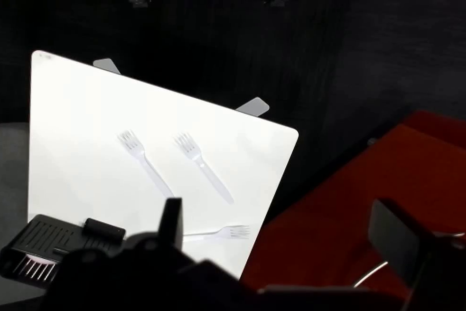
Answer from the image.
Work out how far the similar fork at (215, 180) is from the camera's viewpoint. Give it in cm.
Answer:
about 62.7 centimetres
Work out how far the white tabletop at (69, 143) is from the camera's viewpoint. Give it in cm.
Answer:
about 58.9 centimetres
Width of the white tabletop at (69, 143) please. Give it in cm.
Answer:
about 26.8 centimetres
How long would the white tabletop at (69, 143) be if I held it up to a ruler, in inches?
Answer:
about 17.1 inches
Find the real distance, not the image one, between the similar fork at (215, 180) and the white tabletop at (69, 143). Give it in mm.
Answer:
about 257 millimetres
